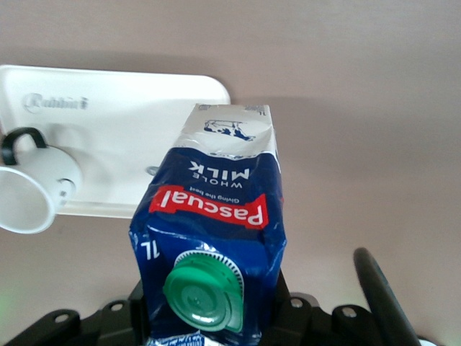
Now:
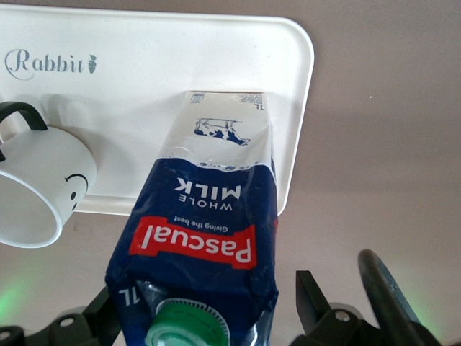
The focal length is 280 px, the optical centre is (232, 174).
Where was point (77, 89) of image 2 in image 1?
[72, 119]
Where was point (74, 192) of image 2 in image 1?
[65, 192]
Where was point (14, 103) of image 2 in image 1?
[27, 128]
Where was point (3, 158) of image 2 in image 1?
[16, 163]
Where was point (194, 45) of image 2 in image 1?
[153, 92]
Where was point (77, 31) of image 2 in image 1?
[76, 82]
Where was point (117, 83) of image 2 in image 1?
[101, 116]
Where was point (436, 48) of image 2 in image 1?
[307, 96]
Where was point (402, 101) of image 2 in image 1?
[294, 129]
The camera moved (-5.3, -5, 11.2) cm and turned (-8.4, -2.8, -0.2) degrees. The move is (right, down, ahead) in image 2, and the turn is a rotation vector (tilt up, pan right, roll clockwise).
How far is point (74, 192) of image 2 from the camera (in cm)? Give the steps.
Same point in image 1: (65, 192)
Lens distortion: small
Without the rotation = (65, 192) rotated by (8.4, 2.8, 0.2) degrees = (83, 150)
Disparity in y = 150 − 192 = -42 px
Pixels from centre = 150 − 174 = -24 px
Depth = (focal length × move down − pixels from centre × move ahead) / disparity = (280 × (-5) − (-24) × 11.2) / (-42) = (-1400 − (-268.8)) / (-42) = -1131.2 / (-42) = 26.9 cm
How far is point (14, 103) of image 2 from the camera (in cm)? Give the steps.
Same point in image 1: (27, 128)
Lens distortion: small
Without the rotation = (27, 128) rotated by (8.4, 2.8, 0.2) degrees = (41, 86)
Disparity in x = 41 − 14 = 27 px
Pixels from centre = 41 − 232 = -191 px
Depth = (focal length × move right − pixels from centre × move ahead) / disparity = (280 × (-5.3) − (-191) × 11.2) / 27 = (-1484 − (-2139.2)) / 27 = 655.2 / 27 = 24.3 cm
